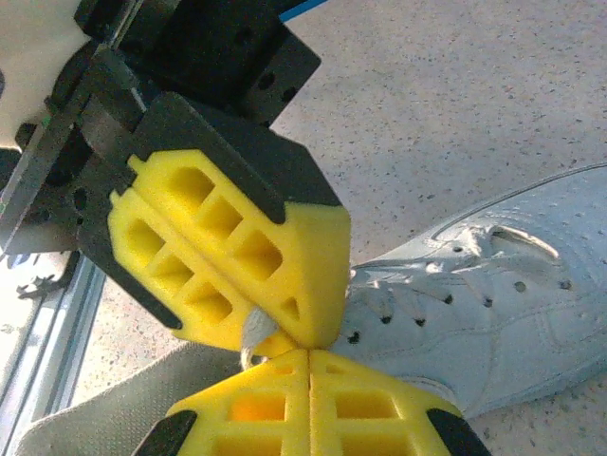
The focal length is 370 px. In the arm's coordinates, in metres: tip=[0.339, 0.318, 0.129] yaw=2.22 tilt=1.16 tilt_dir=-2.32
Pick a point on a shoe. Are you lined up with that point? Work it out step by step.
Shoe: at (484, 313)
Spot straight below the gripper: (399, 443)
Error right in the image: about 0.048 m
Error up in the image: about 0.028 m
Image right, in the arm's axes = (cos(yaw), sin(yaw)) = (cos(2.22), sin(2.22)) = (-0.605, 0.797)
Image up, in the arm's axes = (-sin(yaw), cos(yaw)) = (-0.797, -0.605)
Move = error right * image right + error up * image up = 0.048 * (-0.605, 0.797) + 0.028 * (-0.797, -0.605) = (-0.051, 0.021) m
Goal = tip + move = (0.339, 0.318) + (-0.051, 0.021) = (0.288, 0.339) m
Length of the move = sqrt((-0.051)^2 + 0.021^2) = 0.055 m
Lined up (within 0.02 m)? 0.055 >= 0.02, so no
